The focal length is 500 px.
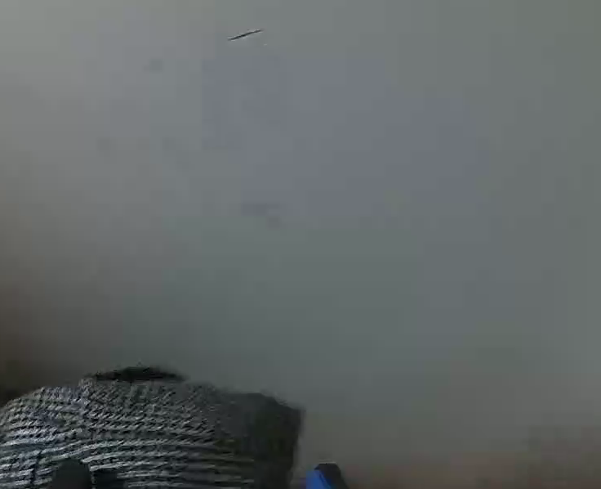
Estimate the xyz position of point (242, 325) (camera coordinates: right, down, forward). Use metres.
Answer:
(-0.020, 0.027, 0.167)

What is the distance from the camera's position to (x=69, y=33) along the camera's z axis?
105mm

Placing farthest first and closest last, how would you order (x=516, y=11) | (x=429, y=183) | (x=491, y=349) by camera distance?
(x=491, y=349) → (x=429, y=183) → (x=516, y=11)

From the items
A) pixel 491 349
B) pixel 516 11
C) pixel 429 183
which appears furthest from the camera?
pixel 491 349

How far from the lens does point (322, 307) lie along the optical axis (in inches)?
6.39

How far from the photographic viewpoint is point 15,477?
113mm

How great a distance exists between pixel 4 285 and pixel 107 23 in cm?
10.1

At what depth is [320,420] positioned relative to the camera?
20.1 centimetres

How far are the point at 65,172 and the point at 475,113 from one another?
0.366 feet

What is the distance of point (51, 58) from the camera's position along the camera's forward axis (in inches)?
4.24

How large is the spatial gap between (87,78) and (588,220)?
0.488 feet

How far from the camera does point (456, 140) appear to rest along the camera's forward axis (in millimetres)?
126

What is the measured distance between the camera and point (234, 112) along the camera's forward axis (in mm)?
121

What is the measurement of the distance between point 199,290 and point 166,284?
11 mm

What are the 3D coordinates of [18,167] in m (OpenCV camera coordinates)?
(-0.079, -0.025, 0.125)

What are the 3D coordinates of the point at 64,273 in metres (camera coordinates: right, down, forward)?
(-0.077, 0.008, 0.149)

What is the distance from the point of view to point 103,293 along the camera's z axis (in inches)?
6.15

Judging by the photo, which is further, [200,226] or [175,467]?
[200,226]

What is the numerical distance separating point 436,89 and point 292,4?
1.57 inches

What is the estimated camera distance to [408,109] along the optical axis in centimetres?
12.1

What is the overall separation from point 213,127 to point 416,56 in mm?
54

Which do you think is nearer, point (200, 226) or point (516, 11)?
point (516, 11)

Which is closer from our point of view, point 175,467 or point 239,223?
point 175,467
